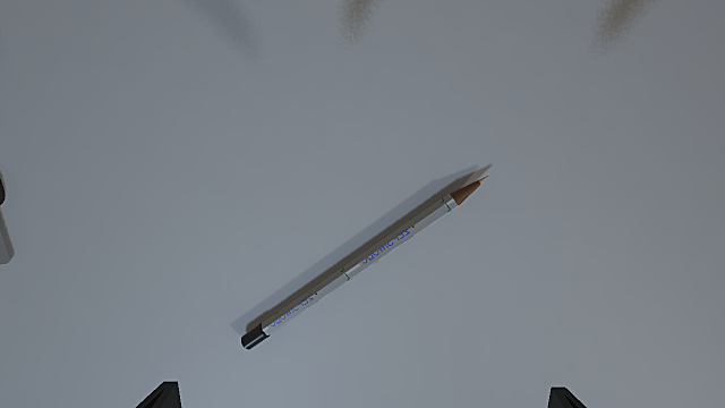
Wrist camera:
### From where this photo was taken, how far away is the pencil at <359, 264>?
I'd say 18.2 cm.

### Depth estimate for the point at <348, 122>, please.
Somewhere near 17.1 cm.

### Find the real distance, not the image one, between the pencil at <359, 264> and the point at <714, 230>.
Roughly 16.3 cm in a straight line.

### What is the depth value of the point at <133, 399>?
About 21.6 cm from the camera.

